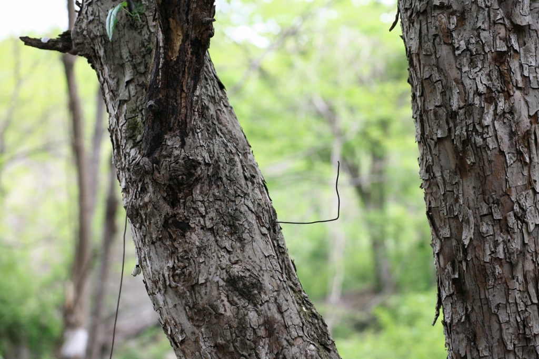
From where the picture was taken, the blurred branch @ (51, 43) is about 1.11 meters away.
